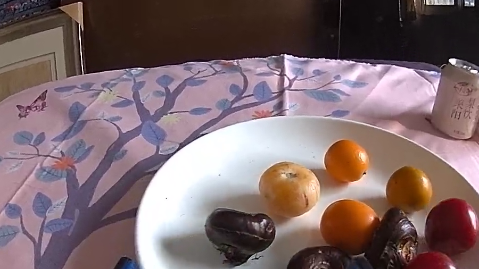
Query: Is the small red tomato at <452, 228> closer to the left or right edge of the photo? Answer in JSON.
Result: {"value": "right"}
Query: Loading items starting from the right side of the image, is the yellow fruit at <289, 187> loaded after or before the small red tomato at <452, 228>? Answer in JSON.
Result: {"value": "after"}
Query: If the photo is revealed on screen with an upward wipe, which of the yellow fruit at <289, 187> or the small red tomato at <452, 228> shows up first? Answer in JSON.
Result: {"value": "the small red tomato"}
